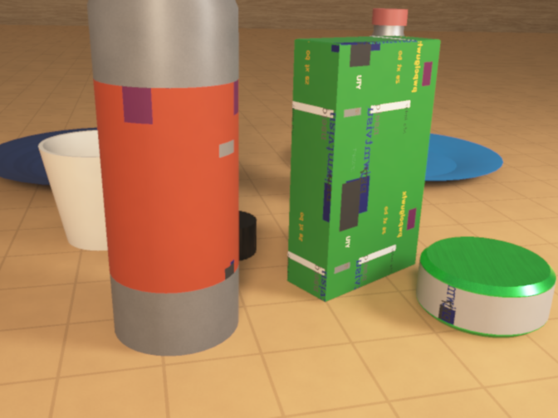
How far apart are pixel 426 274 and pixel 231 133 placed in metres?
0.157

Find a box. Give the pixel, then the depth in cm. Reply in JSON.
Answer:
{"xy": [358, 158], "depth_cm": 37.4}

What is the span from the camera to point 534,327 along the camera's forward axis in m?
0.357

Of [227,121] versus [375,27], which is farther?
[375,27]

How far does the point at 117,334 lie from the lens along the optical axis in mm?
348

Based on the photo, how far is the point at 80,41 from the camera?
2.230m

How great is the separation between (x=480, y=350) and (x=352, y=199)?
0.394ft

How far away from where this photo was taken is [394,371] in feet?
1.064

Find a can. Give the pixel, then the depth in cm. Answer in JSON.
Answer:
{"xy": [485, 286], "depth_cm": 34.7}

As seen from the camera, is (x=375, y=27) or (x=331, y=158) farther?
(x=375, y=27)

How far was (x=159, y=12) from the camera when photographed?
0.886 ft

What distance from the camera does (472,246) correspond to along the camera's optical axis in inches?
15.77

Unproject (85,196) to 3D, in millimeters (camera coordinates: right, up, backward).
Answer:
(-144, 9, -441)

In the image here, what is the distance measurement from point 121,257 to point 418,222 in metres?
0.225

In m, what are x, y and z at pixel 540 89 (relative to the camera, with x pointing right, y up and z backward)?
(0.608, 0.279, -1.361)

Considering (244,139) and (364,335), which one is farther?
(244,139)

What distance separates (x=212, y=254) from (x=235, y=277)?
0.032 meters

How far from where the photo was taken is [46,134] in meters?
0.745

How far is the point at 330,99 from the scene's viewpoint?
1.150 feet
